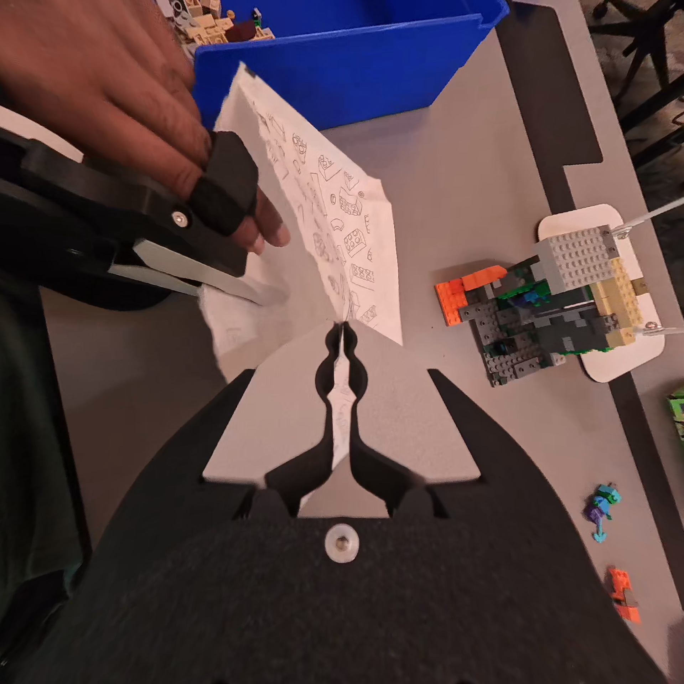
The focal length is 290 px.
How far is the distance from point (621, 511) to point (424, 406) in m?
0.460

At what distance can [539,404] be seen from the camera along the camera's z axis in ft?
1.112

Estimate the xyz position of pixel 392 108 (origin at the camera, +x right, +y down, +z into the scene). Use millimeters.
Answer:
(56, -260, 320)

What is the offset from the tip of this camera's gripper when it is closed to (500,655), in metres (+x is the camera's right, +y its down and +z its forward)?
(0.021, 0.051, -0.106)

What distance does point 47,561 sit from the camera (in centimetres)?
18.3

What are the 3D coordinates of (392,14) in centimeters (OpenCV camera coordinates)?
(6.1, -39.7, 34.7)

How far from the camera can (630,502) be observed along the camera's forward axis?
0.358 meters

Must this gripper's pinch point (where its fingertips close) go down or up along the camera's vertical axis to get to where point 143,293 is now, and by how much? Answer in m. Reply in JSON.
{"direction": "up", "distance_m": 0.030}

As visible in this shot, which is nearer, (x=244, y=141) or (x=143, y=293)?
(x=244, y=141)

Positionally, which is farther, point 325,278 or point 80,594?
point 325,278

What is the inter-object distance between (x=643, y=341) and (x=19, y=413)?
26.46 inches

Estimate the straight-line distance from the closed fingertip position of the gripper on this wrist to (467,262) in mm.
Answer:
258

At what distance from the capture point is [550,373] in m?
0.349

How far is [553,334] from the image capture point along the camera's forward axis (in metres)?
0.324

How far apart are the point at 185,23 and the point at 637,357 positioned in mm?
640

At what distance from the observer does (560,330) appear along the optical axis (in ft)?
1.040

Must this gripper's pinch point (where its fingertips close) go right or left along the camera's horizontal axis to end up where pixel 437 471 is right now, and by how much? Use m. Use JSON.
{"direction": "right", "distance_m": 0.021}

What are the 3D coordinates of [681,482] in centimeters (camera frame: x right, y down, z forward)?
(45.8, 19.0, 38.7)

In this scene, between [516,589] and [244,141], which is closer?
[516,589]

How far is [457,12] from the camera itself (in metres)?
0.288

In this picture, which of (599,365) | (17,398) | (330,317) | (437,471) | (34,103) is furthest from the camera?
(599,365)

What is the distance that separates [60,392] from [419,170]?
403mm

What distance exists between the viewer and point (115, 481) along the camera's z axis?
220 mm

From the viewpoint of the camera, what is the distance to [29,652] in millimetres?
213

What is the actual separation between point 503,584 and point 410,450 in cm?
2.9

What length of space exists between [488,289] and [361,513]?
0.865 ft

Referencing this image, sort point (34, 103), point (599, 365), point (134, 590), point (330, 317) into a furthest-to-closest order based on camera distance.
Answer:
point (599, 365) → point (330, 317) → point (34, 103) → point (134, 590)
